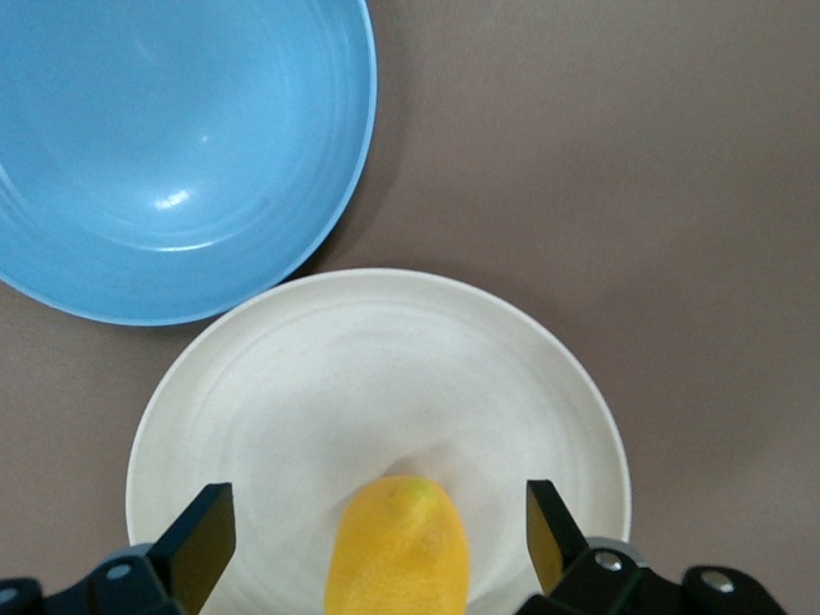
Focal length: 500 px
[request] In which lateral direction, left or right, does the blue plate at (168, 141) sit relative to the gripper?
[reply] Left, that's it.
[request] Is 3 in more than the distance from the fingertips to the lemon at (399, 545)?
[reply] Yes.
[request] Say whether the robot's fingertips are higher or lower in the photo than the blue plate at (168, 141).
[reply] The robot's fingertips are lower in the photo.
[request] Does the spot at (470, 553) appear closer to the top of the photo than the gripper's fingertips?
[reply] No.
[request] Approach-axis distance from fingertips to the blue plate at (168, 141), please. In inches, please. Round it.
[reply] Something like 3 in.
